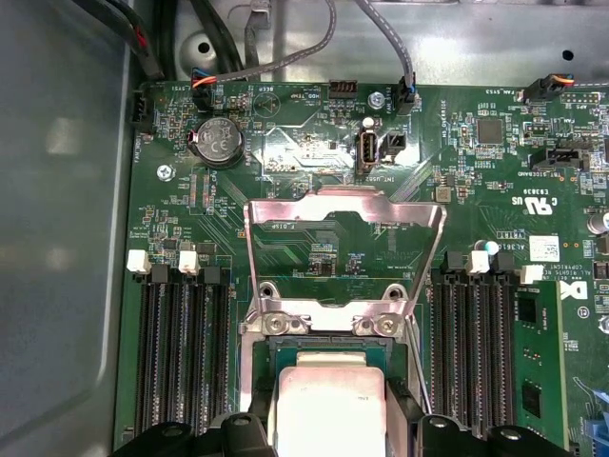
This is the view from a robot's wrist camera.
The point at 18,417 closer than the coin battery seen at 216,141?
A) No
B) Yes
B

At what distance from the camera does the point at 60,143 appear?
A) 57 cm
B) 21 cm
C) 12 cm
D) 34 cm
C

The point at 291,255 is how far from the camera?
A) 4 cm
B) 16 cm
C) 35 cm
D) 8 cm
B

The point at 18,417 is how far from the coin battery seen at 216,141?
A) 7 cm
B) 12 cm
B

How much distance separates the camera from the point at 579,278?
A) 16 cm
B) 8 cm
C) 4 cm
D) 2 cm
A

